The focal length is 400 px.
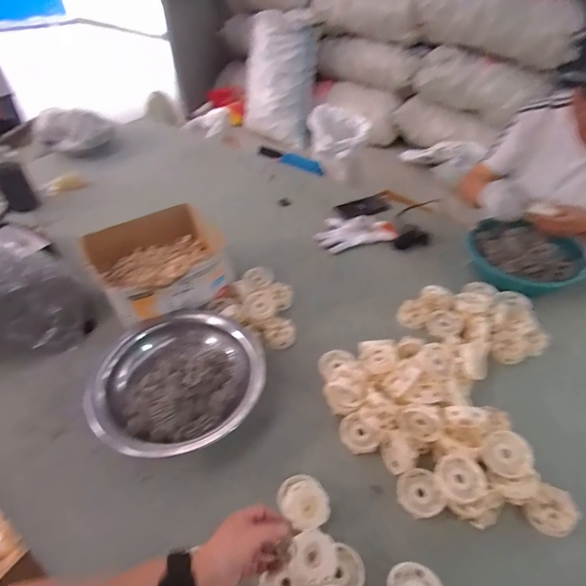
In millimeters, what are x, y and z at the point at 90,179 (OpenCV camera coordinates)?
(-689, -387, 1361)

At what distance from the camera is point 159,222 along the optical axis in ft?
3.229

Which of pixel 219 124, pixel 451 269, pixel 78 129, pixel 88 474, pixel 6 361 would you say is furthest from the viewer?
pixel 219 124

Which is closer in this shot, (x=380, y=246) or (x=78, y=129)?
(x=380, y=246)

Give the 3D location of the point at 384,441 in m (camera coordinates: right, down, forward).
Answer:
(0.159, 0.257, 0.694)

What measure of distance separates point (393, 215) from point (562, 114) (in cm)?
48.9

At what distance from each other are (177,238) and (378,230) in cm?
54.5

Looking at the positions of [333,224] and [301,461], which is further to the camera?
[333,224]

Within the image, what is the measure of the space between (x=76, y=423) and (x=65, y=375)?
142 mm

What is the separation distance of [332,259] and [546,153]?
0.637 m

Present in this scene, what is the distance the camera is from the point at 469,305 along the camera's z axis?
2.826 ft

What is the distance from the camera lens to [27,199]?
1.334m

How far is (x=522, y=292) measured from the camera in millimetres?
956

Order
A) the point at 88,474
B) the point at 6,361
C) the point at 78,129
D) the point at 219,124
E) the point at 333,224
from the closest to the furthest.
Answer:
the point at 88,474
the point at 6,361
the point at 333,224
the point at 78,129
the point at 219,124

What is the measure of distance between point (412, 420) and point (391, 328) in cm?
26.3

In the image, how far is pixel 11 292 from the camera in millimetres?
793

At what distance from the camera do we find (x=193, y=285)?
2.766 feet

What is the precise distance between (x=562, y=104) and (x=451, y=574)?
3.690ft

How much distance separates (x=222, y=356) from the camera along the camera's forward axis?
0.799m

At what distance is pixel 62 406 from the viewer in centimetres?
78.9

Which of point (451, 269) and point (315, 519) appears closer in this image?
point (315, 519)

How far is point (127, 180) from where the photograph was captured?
4.582 ft

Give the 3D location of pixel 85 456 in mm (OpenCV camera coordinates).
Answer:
(-357, 281, 689)
